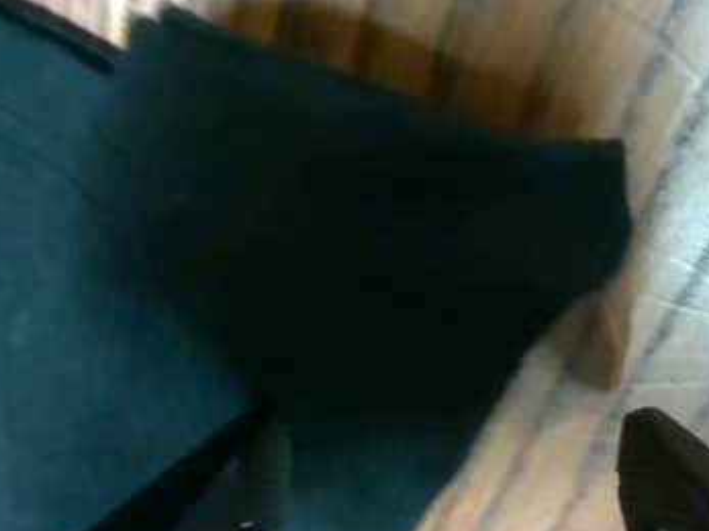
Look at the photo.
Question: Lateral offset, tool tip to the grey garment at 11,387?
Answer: left by 80 mm

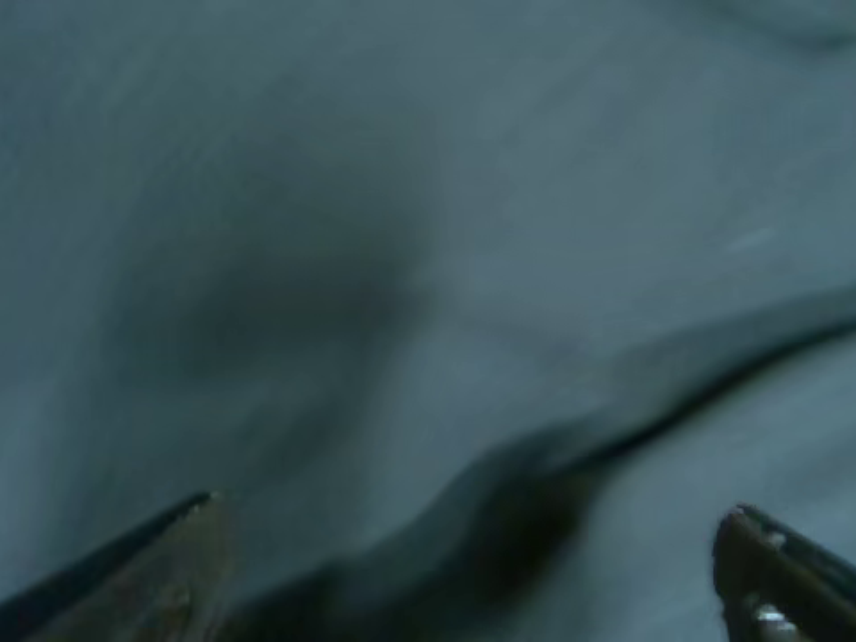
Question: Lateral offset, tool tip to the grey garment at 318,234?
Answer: left by 45 mm

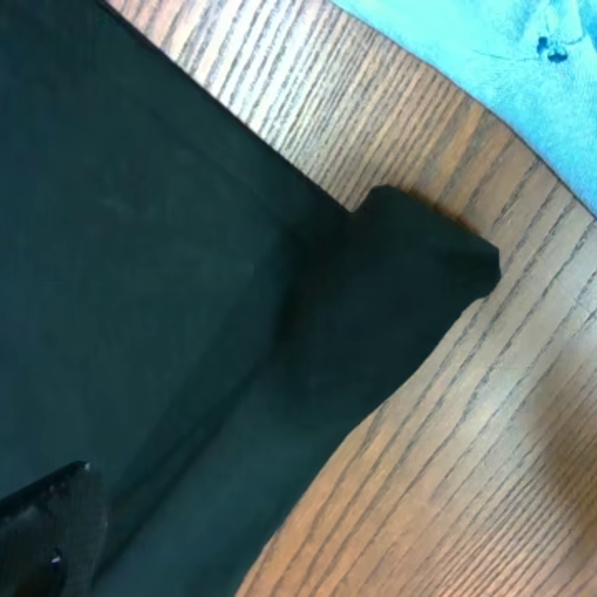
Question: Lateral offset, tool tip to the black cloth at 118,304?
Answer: left by 97 mm

